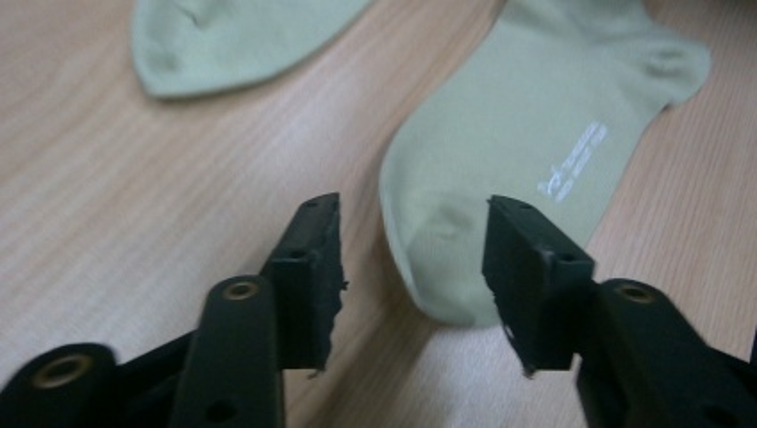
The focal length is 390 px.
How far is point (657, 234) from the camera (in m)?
0.15
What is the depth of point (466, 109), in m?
0.15
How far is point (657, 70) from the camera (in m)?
0.17
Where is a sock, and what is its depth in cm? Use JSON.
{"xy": [524, 132], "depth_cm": 15.1}
